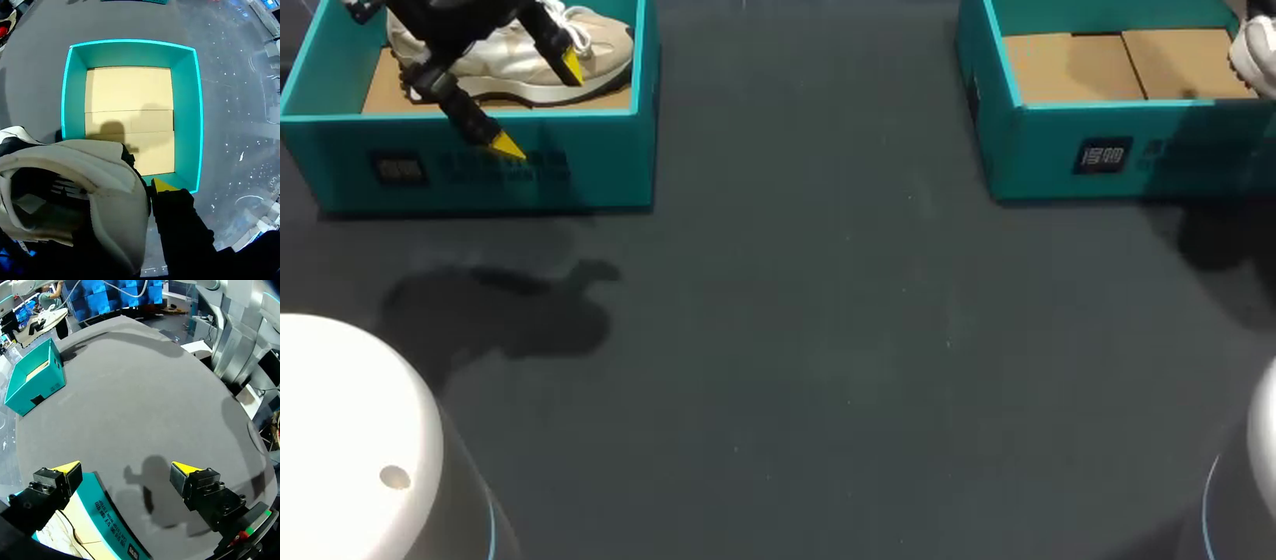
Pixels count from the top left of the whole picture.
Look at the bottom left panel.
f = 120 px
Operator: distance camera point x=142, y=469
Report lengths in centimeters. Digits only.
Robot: 33.0
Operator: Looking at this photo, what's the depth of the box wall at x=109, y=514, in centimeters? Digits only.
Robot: 23.8
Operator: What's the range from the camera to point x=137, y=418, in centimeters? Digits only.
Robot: 39.3
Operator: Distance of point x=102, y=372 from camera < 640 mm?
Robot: yes
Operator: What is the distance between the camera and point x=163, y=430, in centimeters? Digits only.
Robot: 37.4
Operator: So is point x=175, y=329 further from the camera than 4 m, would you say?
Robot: no
